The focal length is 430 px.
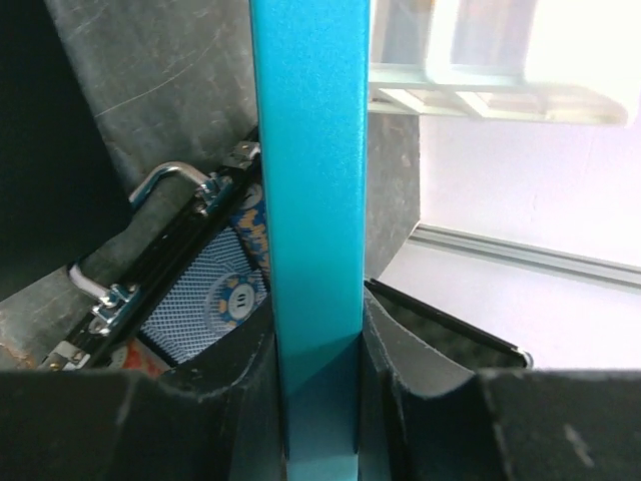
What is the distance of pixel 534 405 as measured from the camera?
3.2cm

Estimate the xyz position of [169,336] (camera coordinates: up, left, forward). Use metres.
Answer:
(-0.065, 0.102, 0.293)

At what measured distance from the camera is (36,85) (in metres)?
0.215

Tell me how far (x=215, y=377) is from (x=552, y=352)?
0.597m

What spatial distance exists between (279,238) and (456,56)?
26.8 centimetres

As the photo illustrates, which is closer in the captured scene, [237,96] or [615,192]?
[237,96]

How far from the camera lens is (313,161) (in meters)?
0.089

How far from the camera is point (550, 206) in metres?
0.659

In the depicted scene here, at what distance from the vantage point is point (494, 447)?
3.4 centimetres

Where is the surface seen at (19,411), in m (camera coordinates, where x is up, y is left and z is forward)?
(-0.013, 0.022, 0.032)

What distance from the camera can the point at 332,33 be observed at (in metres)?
0.080

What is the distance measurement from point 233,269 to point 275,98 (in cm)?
26.1

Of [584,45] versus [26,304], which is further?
[584,45]

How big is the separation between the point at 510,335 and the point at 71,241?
548mm

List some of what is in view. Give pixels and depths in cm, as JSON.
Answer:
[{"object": "flat teal box", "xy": [313, 170], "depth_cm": 9.0}]

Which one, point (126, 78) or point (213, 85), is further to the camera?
point (213, 85)

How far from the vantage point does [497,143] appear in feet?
2.139

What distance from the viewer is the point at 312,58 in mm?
82
